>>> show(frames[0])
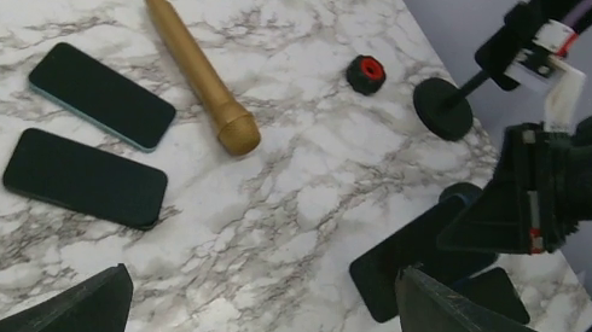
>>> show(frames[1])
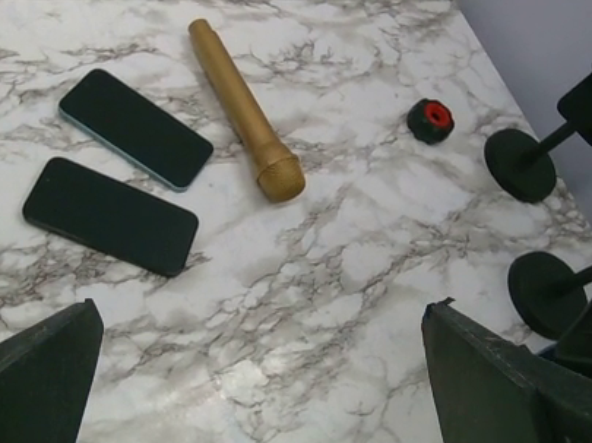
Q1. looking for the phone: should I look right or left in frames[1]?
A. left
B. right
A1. A

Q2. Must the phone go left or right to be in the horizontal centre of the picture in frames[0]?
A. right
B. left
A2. A

